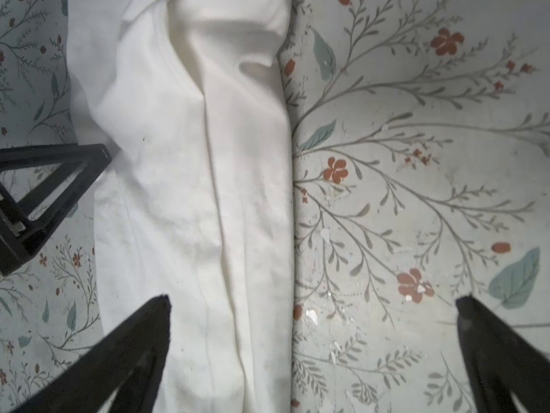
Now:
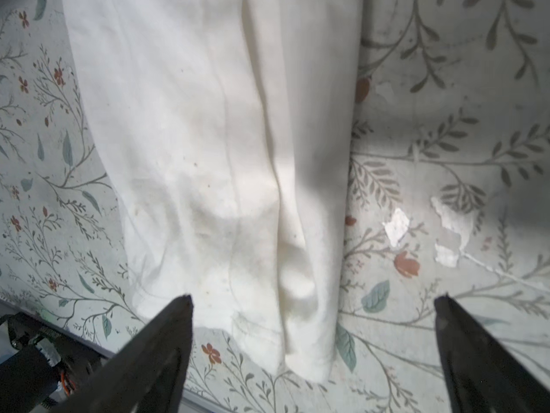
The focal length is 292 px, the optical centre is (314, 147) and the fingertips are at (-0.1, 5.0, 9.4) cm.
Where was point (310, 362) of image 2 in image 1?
out of view
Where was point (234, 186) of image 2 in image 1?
[210, 372]
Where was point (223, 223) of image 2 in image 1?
[201, 403]
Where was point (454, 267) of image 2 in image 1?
out of view
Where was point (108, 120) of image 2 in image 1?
[116, 308]
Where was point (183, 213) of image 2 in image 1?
[169, 391]
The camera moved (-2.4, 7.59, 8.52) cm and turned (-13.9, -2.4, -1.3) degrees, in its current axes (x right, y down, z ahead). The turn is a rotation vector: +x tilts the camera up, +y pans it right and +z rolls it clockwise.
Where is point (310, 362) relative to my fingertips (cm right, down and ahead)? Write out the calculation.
Same point in image 1: out of view, so can't triangulate
Depth ≈ 16.4 cm
Right of the camera ≈ -0.2 cm
Down from the camera ≈ 11.3 cm
Offset = (right, down, depth) - fingertips = (-0.2, 11.3, 16.4) - (-0.1, 5.0, 9.4) = (-0.1, 6.3, 7.0) cm
Would the fingertips close on that exact spot? no
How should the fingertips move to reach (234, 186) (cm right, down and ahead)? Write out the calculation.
Same point in image 1: (210, 372)
Lens distortion: small, but non-square pixels can throw off triangulation
Depth ≈ 16.0 cm
Right of the camera = (x - centre x) · depth / focal length = (234 - 314) · 16.0 / 292 = -4.4 cm
Down from the camera = (y - centre y) · depth / focal length = (186 - 147) · 16.0 / 292 = 2.1 cm
Offset = (right, down, depth) - fingertips = (-4.4, 2.1, 16.0) - (-0.1, 5.0, 9.4) = (-4.3, -2.9, 6.6) cm
Would the fingertips close on that exact spot? no
